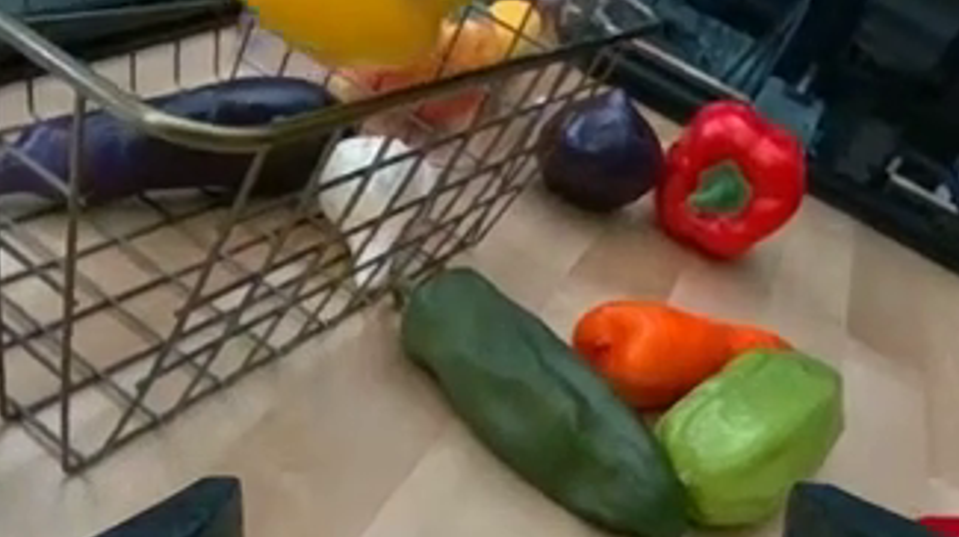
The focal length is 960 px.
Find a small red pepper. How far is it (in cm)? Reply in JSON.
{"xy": [733, 187], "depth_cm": 50.3}
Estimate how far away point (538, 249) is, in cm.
46.2
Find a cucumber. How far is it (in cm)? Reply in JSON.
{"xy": [529, 396], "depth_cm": 32.8}
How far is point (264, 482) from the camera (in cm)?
28.2
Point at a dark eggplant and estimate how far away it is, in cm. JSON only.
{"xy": [600, 151], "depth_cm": 49.5}
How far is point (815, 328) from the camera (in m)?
0.508
